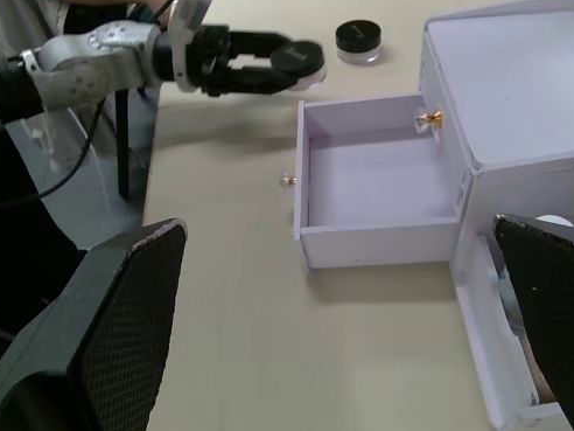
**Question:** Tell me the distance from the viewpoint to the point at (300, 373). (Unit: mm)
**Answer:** 320 millimeters

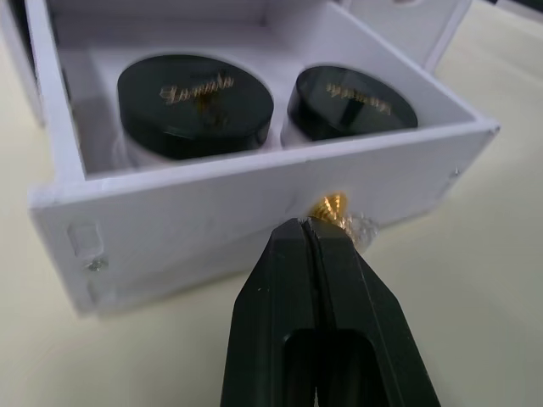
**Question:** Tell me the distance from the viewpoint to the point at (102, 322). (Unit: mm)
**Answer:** 98 millimeters

